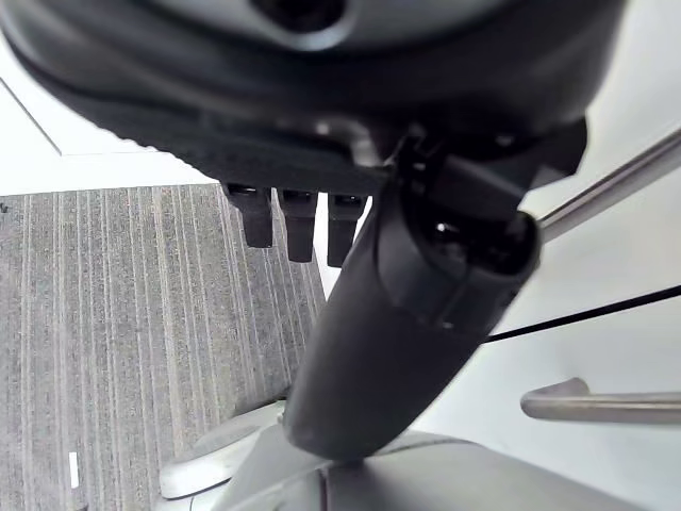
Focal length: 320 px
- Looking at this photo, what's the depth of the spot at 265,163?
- 6.3 cm
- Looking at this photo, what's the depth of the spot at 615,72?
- 9.3 cm
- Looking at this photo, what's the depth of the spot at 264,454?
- 12.1 cm
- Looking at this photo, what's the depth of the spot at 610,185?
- 9.9 cm
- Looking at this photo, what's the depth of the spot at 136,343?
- 50.7 cm
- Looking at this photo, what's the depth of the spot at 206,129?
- 5.2 cm
